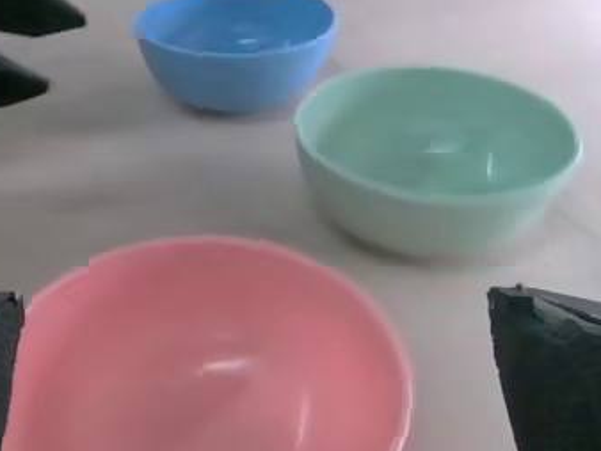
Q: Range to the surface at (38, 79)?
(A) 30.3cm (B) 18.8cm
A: A
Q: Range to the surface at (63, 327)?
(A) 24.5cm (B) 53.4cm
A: A
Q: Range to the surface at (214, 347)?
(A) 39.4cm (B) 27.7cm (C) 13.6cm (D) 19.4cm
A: B
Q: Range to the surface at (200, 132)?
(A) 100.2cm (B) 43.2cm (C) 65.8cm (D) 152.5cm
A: B
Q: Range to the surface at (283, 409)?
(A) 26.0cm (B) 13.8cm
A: A
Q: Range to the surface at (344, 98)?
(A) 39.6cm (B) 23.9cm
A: A
